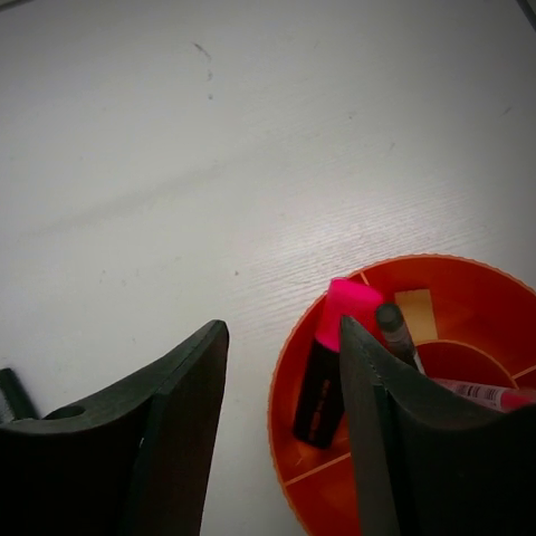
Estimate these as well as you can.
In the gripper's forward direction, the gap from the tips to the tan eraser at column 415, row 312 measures 2.6 in.
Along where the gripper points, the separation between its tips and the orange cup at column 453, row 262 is 2.3 in.
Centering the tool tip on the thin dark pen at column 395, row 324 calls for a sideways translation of 1.5 in to the right.
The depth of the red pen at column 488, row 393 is 6.8 in.
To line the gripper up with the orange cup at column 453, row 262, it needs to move 3.2 in to the right.
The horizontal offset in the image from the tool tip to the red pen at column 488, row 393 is 3.2 in to the right.
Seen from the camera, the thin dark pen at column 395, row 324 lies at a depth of 5.8 in.
